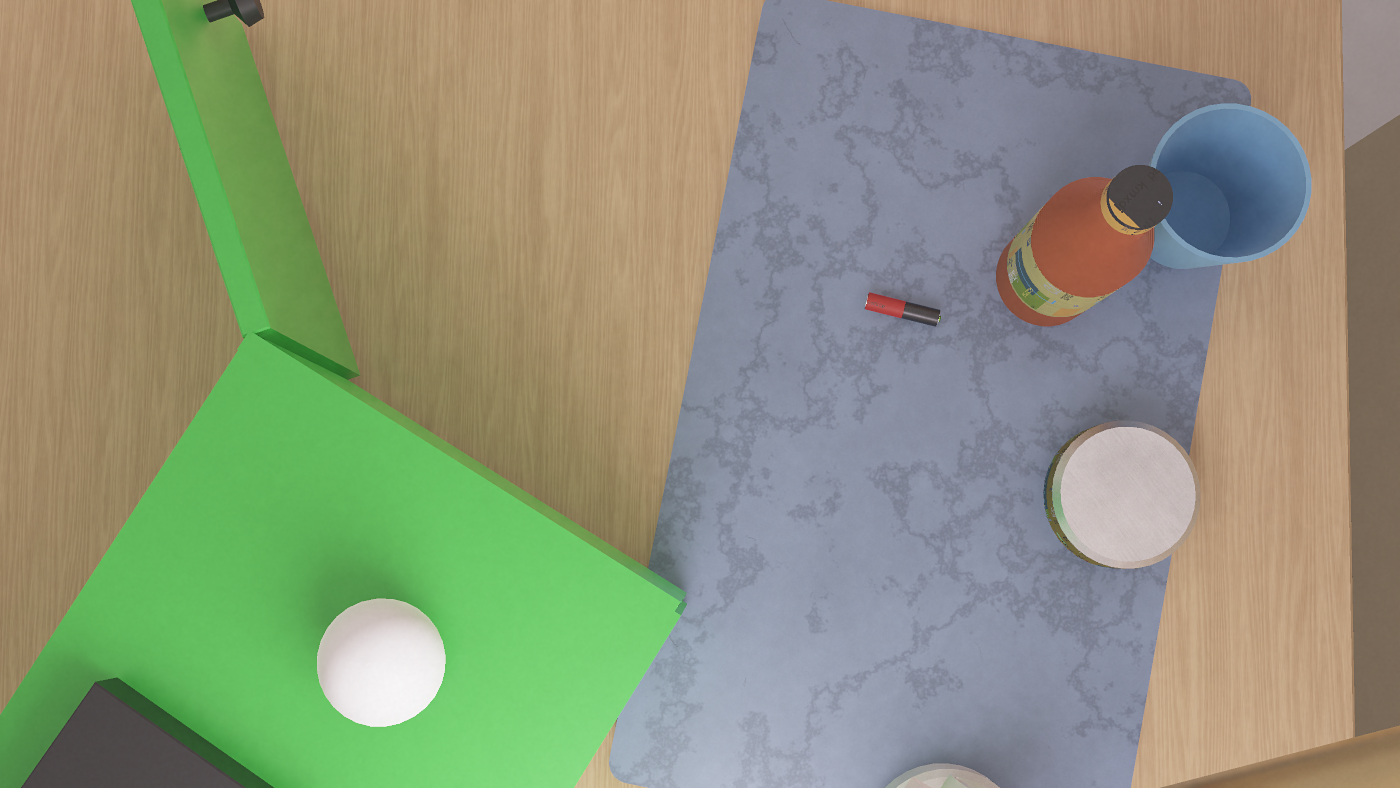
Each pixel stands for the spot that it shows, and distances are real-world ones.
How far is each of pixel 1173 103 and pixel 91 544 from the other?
0.70 m

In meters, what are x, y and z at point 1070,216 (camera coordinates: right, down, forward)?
(0.186, -0.089, 0.876)

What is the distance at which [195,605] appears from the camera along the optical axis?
2.659ft

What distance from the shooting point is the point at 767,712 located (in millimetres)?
1017

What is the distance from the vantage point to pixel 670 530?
1.03 metres

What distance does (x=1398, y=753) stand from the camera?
0.63 meters

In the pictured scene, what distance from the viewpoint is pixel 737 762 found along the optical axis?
1.01 metres

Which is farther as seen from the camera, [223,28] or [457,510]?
[223,28]

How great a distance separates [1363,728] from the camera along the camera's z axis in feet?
5.76

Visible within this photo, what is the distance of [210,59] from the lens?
912mm

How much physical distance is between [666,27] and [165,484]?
428 mm

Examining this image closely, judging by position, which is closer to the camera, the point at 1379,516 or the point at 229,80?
the point at 229,80

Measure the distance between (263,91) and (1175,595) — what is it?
0.62 metres

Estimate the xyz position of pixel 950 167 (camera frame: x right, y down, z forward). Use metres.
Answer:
(0.151, -0.136, 1.048)

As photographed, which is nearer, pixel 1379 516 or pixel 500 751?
pixel 500 751

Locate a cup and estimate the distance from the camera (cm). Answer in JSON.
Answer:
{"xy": [1229, 187], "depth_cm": 103.0}

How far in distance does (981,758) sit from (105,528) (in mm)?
534

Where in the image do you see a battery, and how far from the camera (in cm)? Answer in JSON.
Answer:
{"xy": [902, 309], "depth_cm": 102.9}

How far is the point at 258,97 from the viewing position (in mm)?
1021
